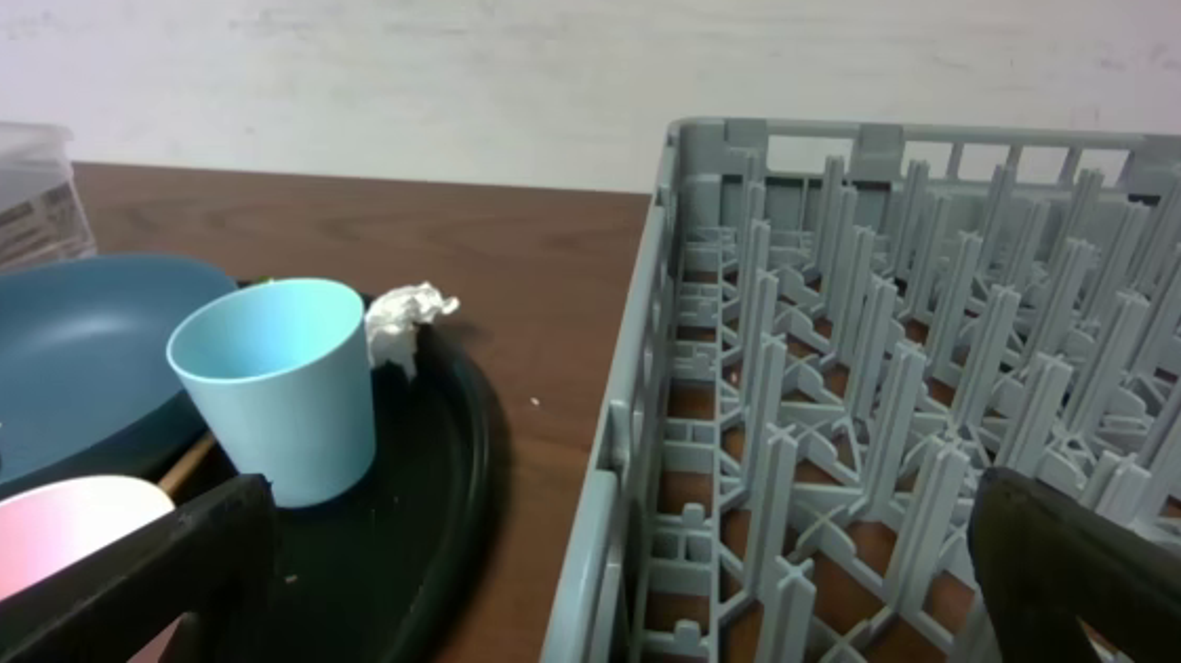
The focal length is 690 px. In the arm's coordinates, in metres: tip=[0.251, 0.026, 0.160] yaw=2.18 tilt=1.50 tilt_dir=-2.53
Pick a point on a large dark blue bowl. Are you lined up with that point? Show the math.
Large dark blue bowl: pixel (74, 409)
Going straight down, the gripper lands: below the image
Error right in the image ≈ -0.301 m
Error up in the image ≈ 0.216 m
Image right, in the arm's axes = (cos(yaw), sin(yaw)) = (cos(2.18), sin(2.18)) = (-0.572, 0.820)
Image up, in the arm's axes = (-sin(yaw), cos(yaw)) = (-0.820, -0.572)
Move = error right × image right + error up × image up = -0.301 × (-0.572, 0.820) + 0.216 × (-0.820, -0.572) = (-0.005, -0.370) m
Goal = tip + move = (0.251, 0.026) + (-0.005, -0.370) = (0.246, -0.344) m
Distance to move = √((-0.005)² + (-0.370)²) = 0.370 m
Lined up (within 0.02 m)? 0.370 ≥ 0.02, so no
